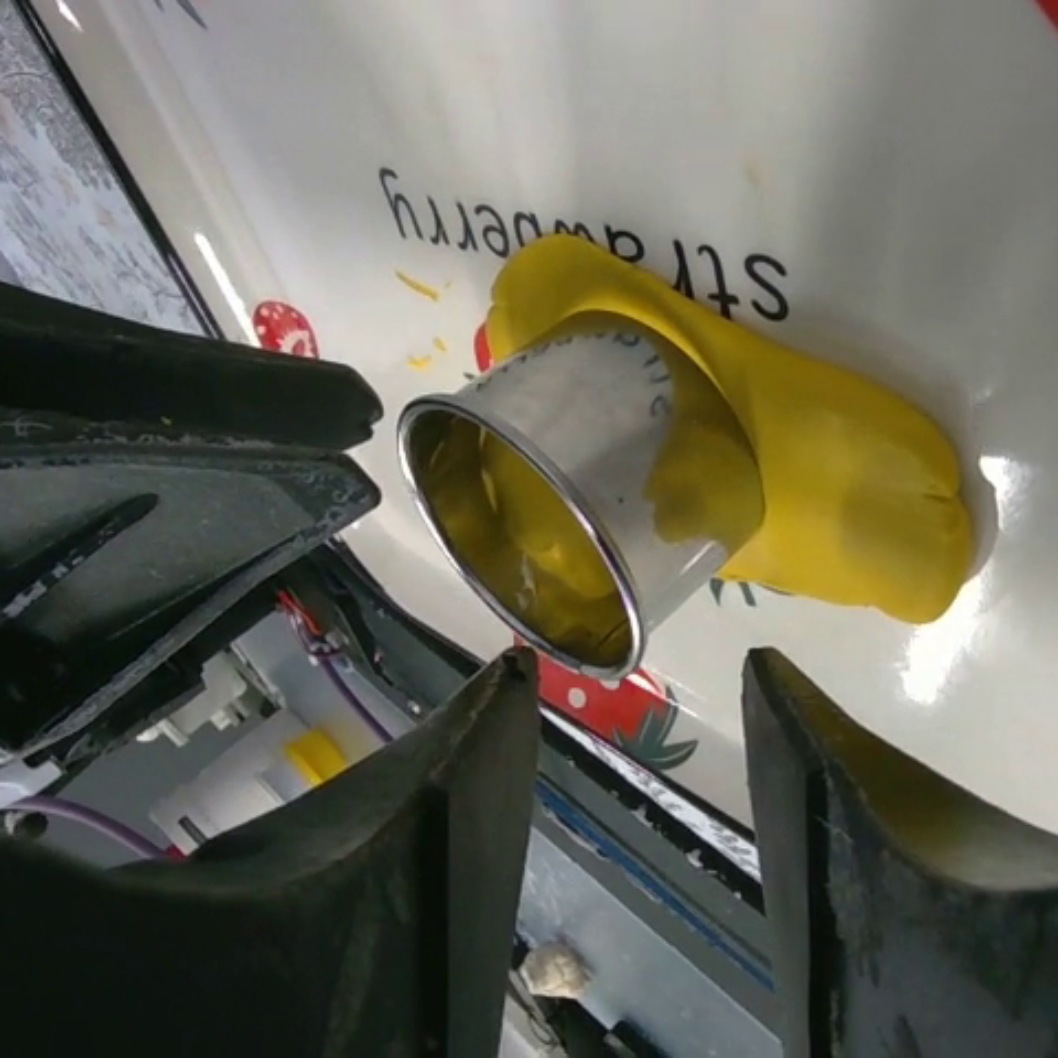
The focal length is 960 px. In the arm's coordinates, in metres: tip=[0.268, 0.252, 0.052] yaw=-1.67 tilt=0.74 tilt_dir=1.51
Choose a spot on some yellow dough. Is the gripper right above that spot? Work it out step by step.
Yellow dough: pixel (860, 541)
Going straight down, the gripper lands at: (781, 523)
Gap right in the image ≈ 0.014 m
Gap up in the image ≈ 0.006 m
Image right, in the arm's axes = (cos(yaw), sin(yaw)) = (cos(-1.67), sin(-1.67)) = (-0.099, -0.995)
Image up, in the arm's axes = (-sin(yaw), cos(yaw)) = (0.995, -0.099)
Move = gap right × image right + gap up × image up = 0.014 × (-0.099, -0.995) + 0.006 × (0.995, -0.099) = (0.005, -0.015) m
Goal = tip + move = (0.268, 0.252) + (0.005, -0.015) = (0.273, 0.237) m
Distance to move = √(0.005² + (-0.015)²) = 0.016 m
Lined up (within 0.02 m)? 0.016 < 0.02, so yes
